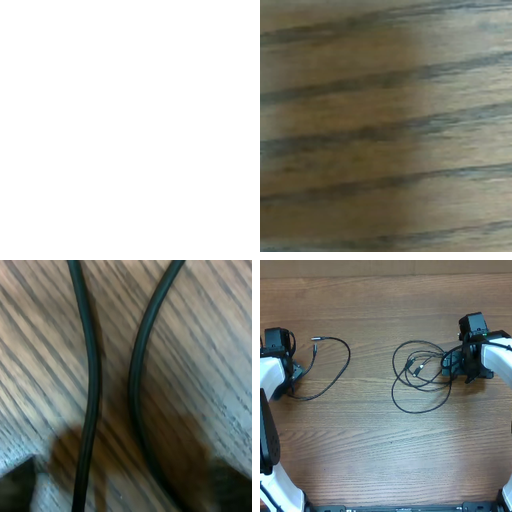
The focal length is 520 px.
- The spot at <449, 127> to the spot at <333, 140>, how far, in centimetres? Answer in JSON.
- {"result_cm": 2.0}
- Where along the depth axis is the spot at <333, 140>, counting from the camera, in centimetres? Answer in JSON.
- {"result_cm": 8.9}
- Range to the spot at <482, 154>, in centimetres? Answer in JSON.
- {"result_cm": 9.5}
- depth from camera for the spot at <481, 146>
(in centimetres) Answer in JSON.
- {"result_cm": 9.5}
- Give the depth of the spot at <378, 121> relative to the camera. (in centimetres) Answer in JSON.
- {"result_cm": 9.0}
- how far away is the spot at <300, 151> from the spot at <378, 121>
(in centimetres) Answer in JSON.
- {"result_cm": 1.4}
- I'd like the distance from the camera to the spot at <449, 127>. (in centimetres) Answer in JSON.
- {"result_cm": 9.3}
